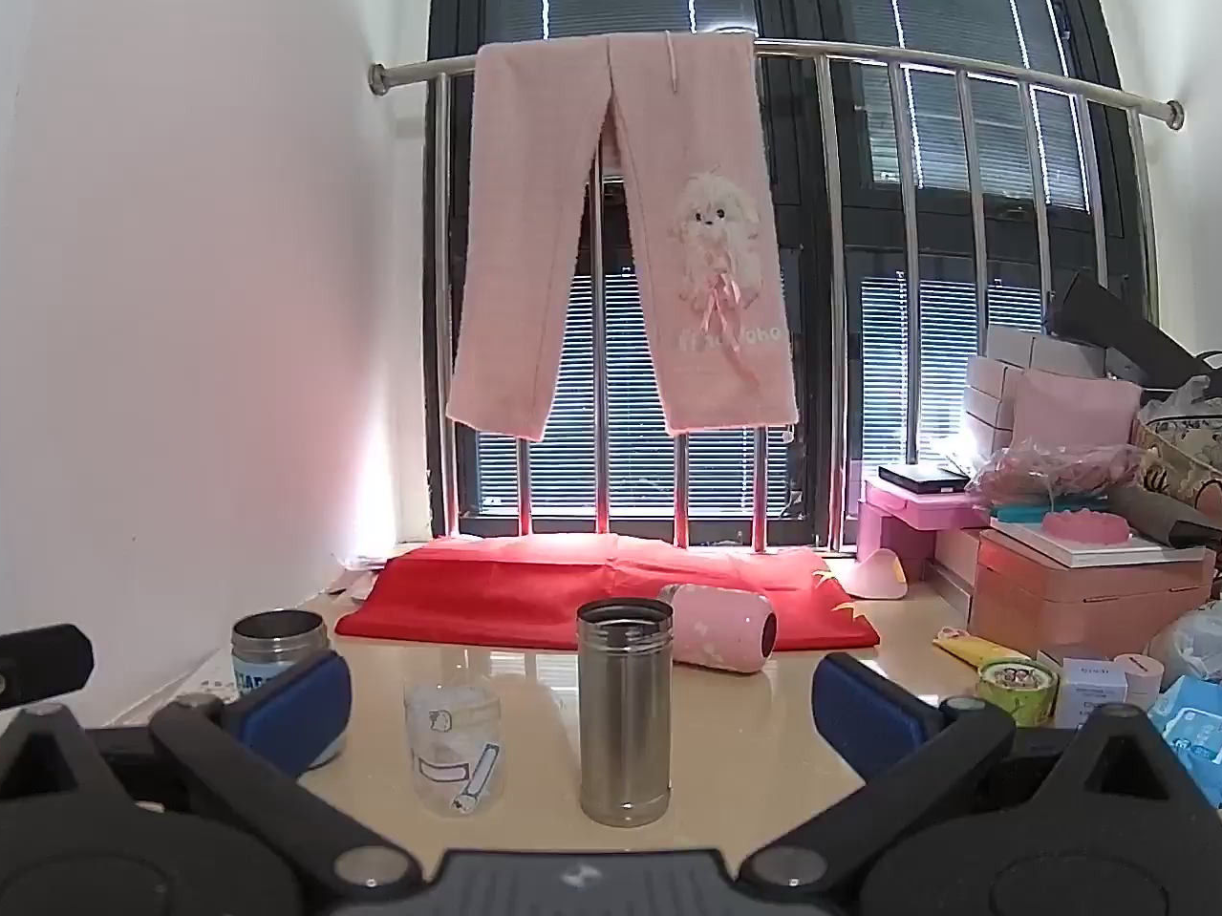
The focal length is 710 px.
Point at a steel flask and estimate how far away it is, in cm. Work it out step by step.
Location: (626, 712)
Opposite edges: (579, 712), (670, 712)
Apparent size = 670 - 579 = 91 px
Actual size ≈ 5.9 cm
Distance = focal length × actual size / apparent size = 710 × 5.9 / 91 = 46.0 cm
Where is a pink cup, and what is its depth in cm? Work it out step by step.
Location: (721, 627)
Opposite edges: (709, 669), (721, 587)
Apparent size = √((721 - 709)² + (669 - 587)²) = 83 px
Actual size ≈ 8.4 cm
Distance = focal length × actual size / apparent size = 710 × 8.4 / 83 = 71.9 cm
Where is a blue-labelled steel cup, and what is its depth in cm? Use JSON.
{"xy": [276, 645], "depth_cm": 47.9}
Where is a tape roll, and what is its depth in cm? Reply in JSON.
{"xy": [1016, 689], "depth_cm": 51.3}
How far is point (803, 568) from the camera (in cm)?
102.3
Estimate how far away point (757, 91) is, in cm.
107.2
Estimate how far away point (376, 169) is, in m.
1.111
